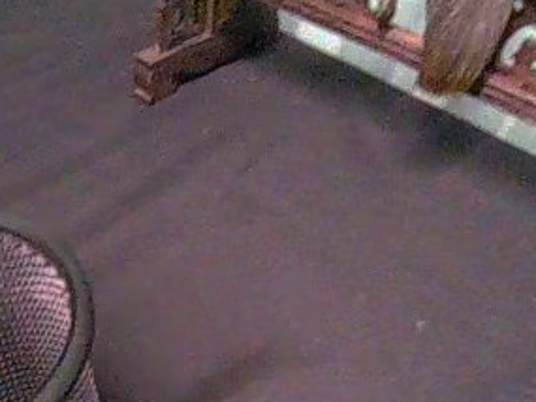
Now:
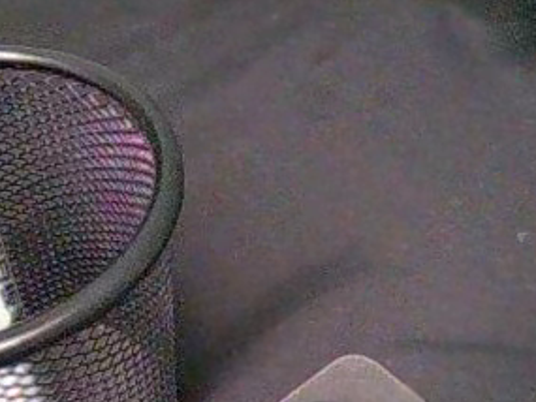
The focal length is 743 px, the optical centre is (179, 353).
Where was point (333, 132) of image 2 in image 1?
[256, 236]
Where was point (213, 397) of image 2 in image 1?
out of view
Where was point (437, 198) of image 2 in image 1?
[346, 293]
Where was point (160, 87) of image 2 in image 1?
[103, 200]
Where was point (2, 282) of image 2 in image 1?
out of view
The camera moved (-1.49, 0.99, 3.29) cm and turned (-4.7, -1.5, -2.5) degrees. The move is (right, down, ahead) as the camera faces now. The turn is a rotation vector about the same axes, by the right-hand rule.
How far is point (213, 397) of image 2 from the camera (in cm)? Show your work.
In image 1: out of view, so can't triangulate
Depth ≈ 22.0 cm
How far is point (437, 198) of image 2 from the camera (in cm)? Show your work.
In image 1: (346, 293)
Lens distortion: small
Without the rotation = (346, 293) rotated by (4.7, 1.5, 2.5) degrees = (372, 238)
Parallax in x = 372 - 437 = -65 px
Pixels from centre = 372 - 179 = 193 px
Depth = (focal length × move right - pixels from centre × move ahead) / parallax = (743 × (-1.49) - 193 × 3.29) / (-65) = (-1107.07 - 634.97) / (-65) = -1742.04 / (-65) = 26.8 cm
